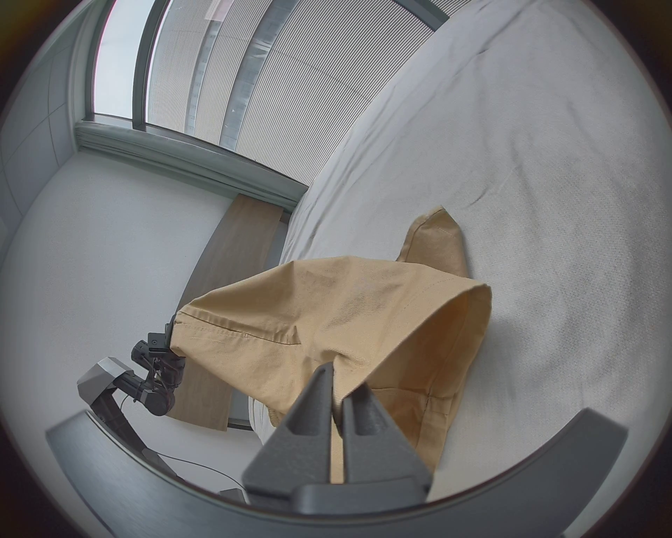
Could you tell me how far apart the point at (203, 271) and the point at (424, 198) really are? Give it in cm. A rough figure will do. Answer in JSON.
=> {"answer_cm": 113}
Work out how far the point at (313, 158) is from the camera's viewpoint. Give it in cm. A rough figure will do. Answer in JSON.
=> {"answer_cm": 116}
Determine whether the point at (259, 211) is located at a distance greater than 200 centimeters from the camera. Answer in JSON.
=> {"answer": false}
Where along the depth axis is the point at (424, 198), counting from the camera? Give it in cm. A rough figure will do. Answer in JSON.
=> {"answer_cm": 23}
